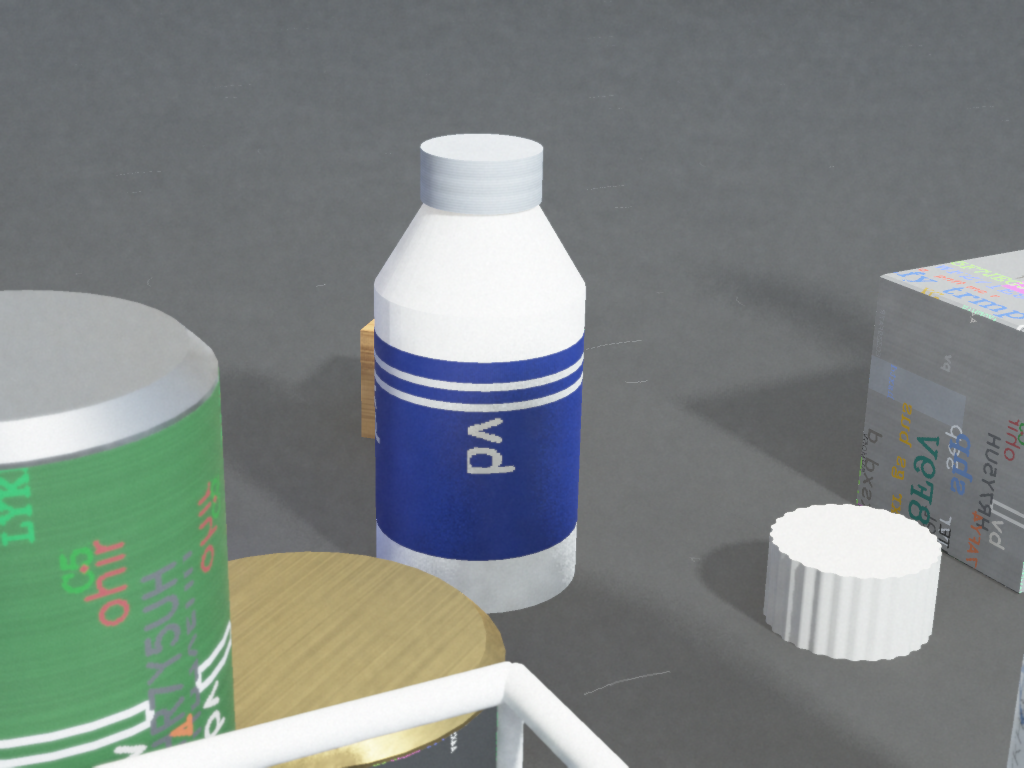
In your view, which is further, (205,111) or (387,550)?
(205,111)

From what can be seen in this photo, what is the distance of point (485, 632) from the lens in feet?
1.119

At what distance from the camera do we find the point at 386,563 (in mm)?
369

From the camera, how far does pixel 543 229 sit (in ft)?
1.330

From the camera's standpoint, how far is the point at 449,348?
1.299 feet

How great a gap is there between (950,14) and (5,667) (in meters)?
1.353

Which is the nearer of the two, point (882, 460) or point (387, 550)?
point (387, 550)

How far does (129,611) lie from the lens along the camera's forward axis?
0.229 m

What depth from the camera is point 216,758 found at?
9.05 inches

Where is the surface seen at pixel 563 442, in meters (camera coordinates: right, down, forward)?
(0.013, 0.015, 0.416)

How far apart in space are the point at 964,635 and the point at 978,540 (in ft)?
0.126

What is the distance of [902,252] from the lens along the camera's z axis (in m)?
0.739

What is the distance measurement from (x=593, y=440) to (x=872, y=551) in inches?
5.44

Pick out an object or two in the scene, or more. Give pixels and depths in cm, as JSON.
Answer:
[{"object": "cap", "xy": [851, 581], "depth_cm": 39.6}]

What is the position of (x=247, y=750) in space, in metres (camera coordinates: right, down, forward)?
(-0.037, 0.051, 0.232)

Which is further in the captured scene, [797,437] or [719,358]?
[719,358]

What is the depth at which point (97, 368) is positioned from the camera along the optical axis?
234 millimetres

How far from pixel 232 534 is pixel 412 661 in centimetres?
14.4
